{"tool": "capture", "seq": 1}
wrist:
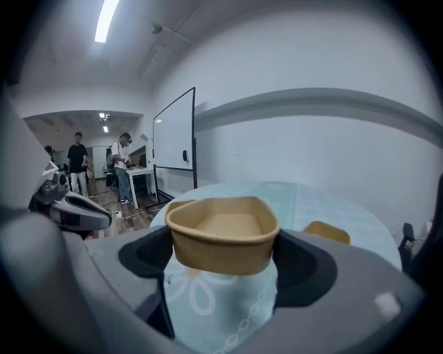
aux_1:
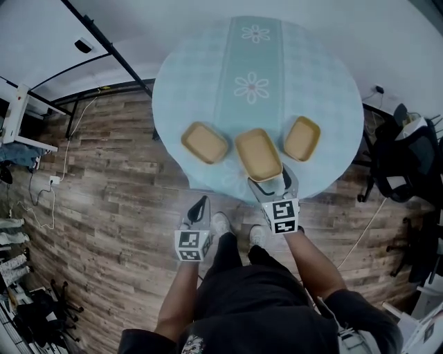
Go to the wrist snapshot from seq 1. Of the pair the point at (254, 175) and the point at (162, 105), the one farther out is the point at (162, 105).
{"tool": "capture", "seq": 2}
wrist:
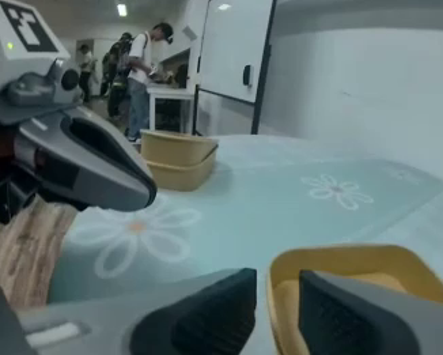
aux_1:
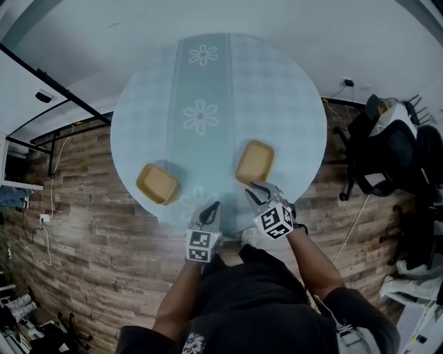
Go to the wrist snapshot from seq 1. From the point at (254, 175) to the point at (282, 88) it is 31 in.
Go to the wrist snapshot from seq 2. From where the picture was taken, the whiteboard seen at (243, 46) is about 45 in away.
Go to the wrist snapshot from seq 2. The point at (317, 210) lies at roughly 13 in from the camera.
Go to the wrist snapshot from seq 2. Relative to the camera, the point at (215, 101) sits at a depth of 97 in.
